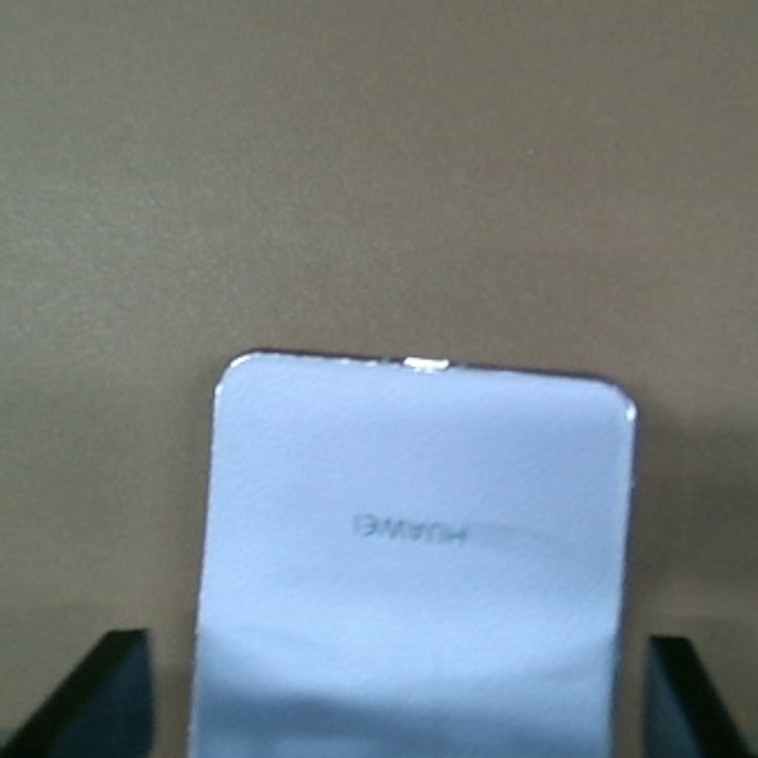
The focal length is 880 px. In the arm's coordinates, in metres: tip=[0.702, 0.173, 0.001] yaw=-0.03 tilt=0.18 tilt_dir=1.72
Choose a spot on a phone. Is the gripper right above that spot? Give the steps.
Phone: at (408, 612)
Going straight down, the gripper lands at: (407, 661)
Offset right in the picture ~ 0.002 m
Offset up in the picture ~ 0.013 m
Picture right, in the arm's axes = (cos(yaw), sin(yaw)) = (cos(-0.03), sin(-0.03)) = (1.000, -0.030)
Picture up, in the arm's axes = (-sin(yaw), cos(yaw)) = (0.030, 1.000)
Move = offset right * picture right + offset up * picture up = 0.002 * (1.000, -0.030) + 0.013 * (0.030, 1.000) = (0.002, 0.013) m
New position = tip + move = (0.702, 0.173) + (0.002, 0.013) = (0.704, 0.186) m
Distance to move = sqrt(0.002**2 + 0.013**2) = 0.013 m
Lined up (within 0.02 m)? 0.013 < 0.02, so yes
